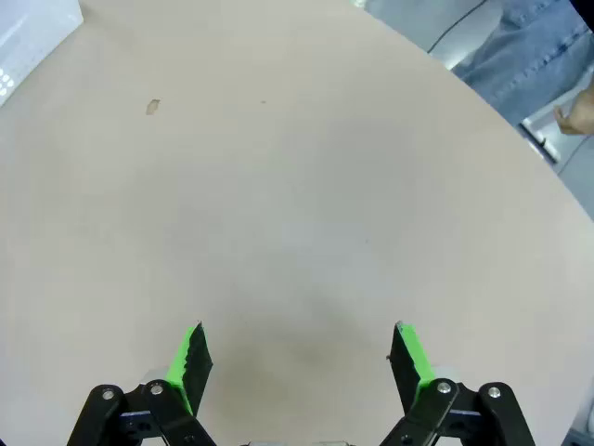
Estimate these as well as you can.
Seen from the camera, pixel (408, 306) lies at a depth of 26.3 centimeters.
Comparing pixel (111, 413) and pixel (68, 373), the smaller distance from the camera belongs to pixel (111, 413).
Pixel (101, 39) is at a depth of 26.3 centimeters.
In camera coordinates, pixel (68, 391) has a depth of 20.9 centimeters.
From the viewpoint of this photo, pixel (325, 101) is 28.3 centimeters away.
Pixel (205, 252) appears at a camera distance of 24.6 centimeters.
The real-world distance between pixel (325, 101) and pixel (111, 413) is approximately 27.8 centimeters.
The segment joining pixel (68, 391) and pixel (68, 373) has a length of 1.7 centimeters.
